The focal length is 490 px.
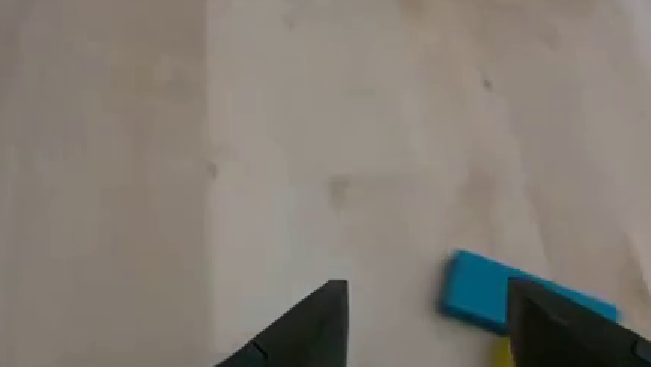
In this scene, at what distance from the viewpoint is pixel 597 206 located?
0.217 meters

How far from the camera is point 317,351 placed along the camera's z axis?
76 millimetres

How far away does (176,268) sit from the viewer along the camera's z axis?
18.4 cm

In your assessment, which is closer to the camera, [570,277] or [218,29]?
[570,277]

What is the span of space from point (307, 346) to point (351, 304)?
0.377 ft

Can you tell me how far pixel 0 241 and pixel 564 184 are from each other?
0.230 metres

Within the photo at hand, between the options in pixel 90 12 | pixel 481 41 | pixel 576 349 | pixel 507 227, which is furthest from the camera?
pixel 481 41

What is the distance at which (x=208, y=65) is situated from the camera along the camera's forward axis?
224mm

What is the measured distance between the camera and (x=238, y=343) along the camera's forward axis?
17.5 cm

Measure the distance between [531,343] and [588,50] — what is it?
23.2 centimetres

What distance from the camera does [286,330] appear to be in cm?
8.0

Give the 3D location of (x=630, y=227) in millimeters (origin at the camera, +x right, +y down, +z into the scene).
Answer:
(144, 21, 214)

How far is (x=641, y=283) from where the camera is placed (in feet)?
0.664

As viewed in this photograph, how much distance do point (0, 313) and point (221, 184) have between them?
85 millimetres

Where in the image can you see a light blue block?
[496,294]

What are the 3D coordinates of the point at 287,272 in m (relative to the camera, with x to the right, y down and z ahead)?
(-0.014, 0.034, 0.188)

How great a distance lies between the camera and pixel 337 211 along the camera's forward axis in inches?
7.93

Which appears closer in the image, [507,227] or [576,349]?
[576,349]
